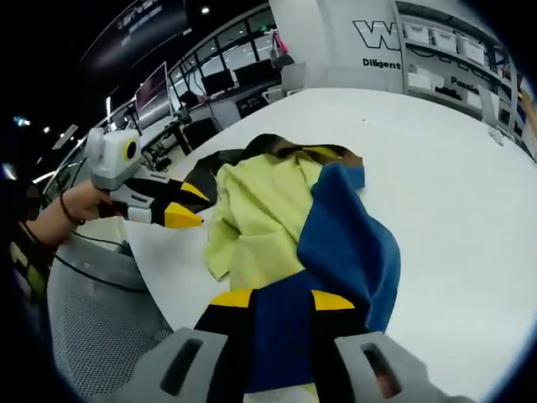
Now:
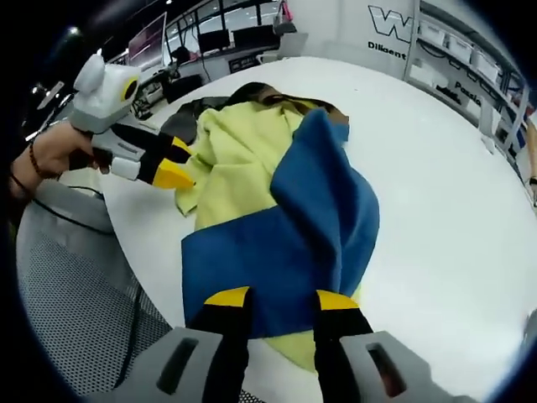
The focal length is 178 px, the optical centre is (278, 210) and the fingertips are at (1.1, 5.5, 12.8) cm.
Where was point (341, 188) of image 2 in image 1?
[362, 243]
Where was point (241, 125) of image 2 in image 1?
[259, 182]
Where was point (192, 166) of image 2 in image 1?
[218, 231]
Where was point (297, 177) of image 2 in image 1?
[321, 239]
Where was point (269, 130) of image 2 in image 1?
[287, 186]
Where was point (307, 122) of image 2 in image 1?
[324, 178]
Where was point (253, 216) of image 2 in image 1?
[284, 281]
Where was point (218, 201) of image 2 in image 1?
[249, 270]
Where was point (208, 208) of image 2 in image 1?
[241, 276]
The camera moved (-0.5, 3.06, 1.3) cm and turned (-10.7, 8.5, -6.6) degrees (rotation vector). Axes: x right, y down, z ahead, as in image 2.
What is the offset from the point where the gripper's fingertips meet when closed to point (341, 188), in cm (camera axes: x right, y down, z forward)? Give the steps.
Match in image 1: (362, 243)
Lens distortion: too large to triangulate
Depth ≈ 14.3 cm
Right of the camera = (x - centre x) × depth / focal length = (341 - 278) × 14.3 / 178 = 5.1 cm
Down from the camera = (y - centre y) × depth / focal length = (188 - 210) × 14.3 / 178 = -1.8 cm
Offset = (right, down, depth) - fingertips = (5.1, -1.8, 14.3) - (1.1, 5.5, 12.8) = (4.0, -7.3, 1.5) cm
Is that point where the fingertips would close? no
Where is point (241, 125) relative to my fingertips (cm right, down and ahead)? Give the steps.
Match in image 1: (259, 182)
Lens distortion: too large to triangulate
Depth ≈ 25.0 cm
Right of the camera ≈ -5.9 cm
Down from the camera ≈ -13.2 cm
Offset = (right, down, depth) - fingertips = (-5.9, -13.2, 25.0) - (1.1, 5.5, 12.8) = (-7.0, -18.7, 12.2) cm
Is that point where the fingertips would close? no
